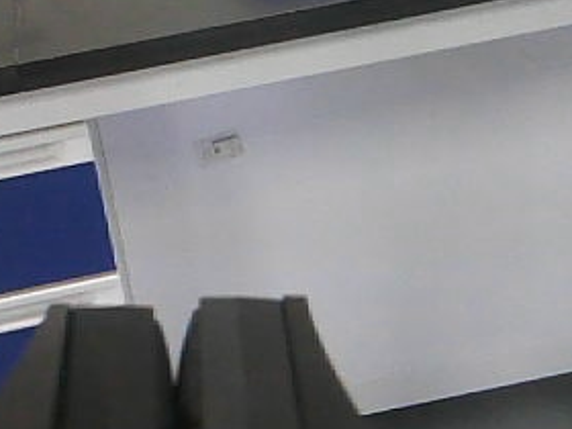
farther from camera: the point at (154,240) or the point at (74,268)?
point at (154,240)
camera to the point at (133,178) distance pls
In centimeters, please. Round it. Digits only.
122
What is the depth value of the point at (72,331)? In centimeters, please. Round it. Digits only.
11
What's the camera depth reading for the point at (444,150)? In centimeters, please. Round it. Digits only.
130
